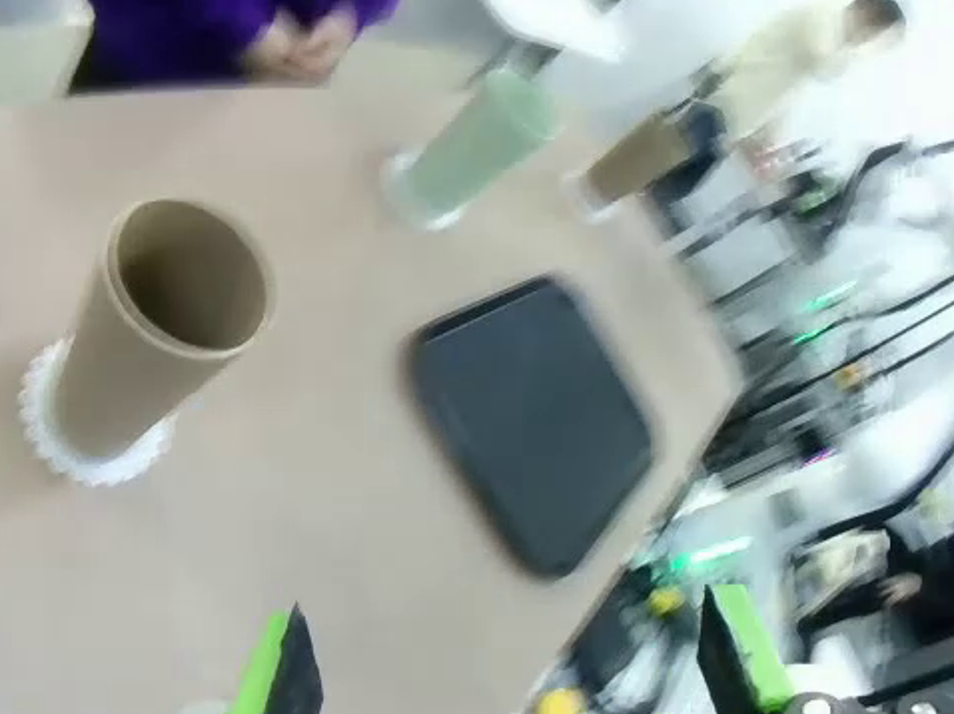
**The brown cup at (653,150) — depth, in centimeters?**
It's roughly 98.0 centimeters from the lens.

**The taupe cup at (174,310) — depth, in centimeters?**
It's roughly 36.9 centimeters from the lens.

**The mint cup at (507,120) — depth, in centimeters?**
It's roughly 64.2 centimeters from the lens.

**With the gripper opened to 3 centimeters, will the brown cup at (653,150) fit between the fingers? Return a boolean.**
false

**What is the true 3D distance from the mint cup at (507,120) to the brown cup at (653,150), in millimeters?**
approx 400 millimeters

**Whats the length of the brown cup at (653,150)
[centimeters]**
That's around 15.5 centimeters.

